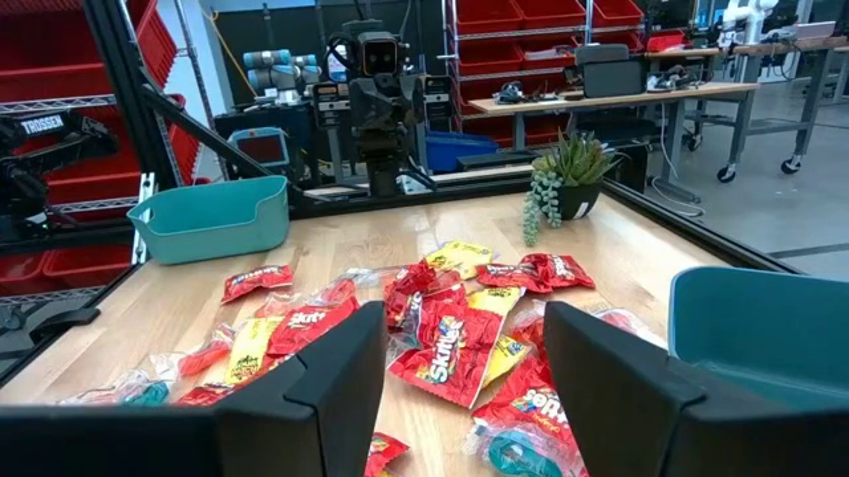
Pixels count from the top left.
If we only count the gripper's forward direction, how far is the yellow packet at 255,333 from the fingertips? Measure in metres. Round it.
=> 0.24 m
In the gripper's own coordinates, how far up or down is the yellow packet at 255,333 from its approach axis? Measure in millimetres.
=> Down 158 mm
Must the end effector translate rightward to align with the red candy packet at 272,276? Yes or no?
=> No
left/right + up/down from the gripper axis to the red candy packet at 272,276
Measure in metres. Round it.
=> Left 0.20 m / down 0.16 m
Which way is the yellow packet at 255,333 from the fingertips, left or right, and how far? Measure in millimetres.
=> Left 167 mm
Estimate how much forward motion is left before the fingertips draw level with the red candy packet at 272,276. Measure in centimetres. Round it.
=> 37 cm
